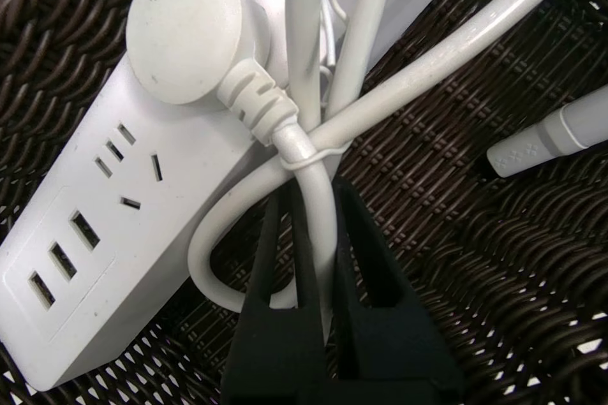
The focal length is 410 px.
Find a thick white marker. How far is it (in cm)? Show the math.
Position in the image: (594, 125)
Endpoints: (585, 95), (607, 139)
Size in pixels = √((607 - 585)² + (139 - 95)²) = 49 px
True size ≈ 1.5 cm
Distance from the camera = focal length · true size / size in pixels = 410 · 1.5 / 49 = 12.6 cm
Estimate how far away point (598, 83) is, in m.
0.160
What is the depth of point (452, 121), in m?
0.178
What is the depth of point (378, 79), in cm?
18.6
